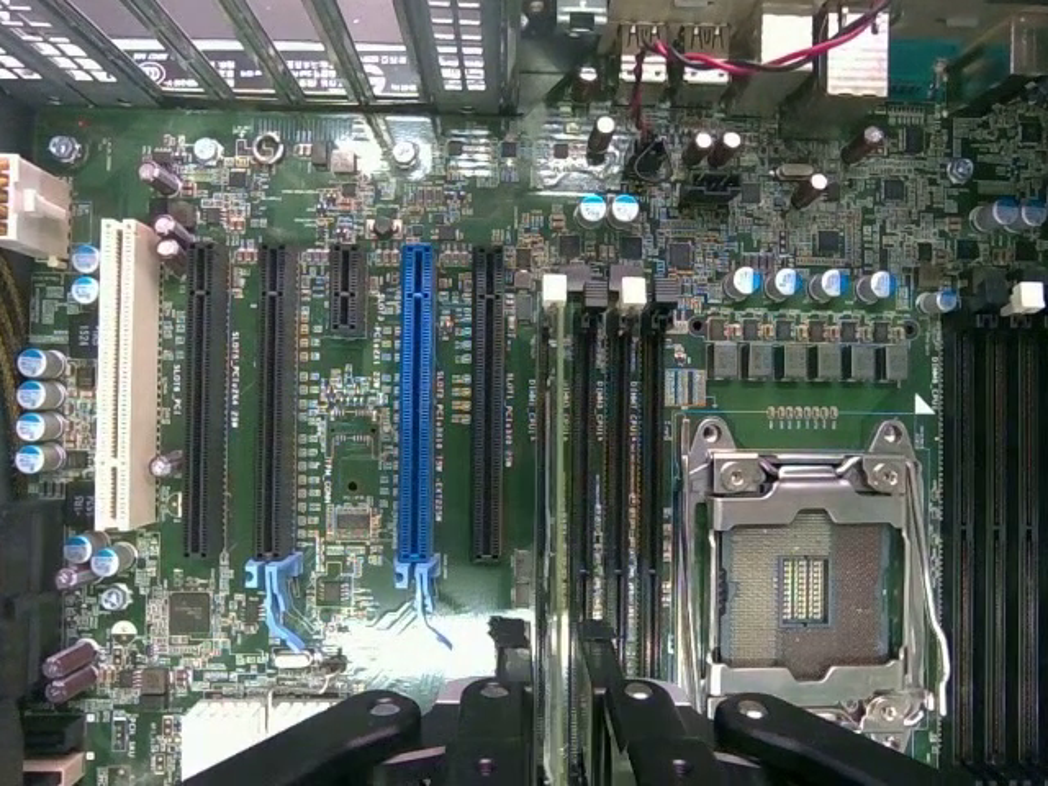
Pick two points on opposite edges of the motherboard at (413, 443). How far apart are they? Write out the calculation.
Actual size ~ 26.8 cm
Endpoints: (36, 446), (940, 440)
Size in pixels = sqrt((940 - 36)**2 + (446 - 440)**2) = 904 px
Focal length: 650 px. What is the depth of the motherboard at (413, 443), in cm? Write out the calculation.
Distance = focal length * actual size / size in pixels = 650 * 26.8 / 904 = 19.3 cm
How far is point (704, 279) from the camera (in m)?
0.196
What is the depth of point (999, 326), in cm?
18.8
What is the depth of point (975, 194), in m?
0.200
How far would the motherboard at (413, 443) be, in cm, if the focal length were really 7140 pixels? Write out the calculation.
Distance = focal length * actual size / size in pixels = 7140 * 26.8 / 904 = 211.7 cm
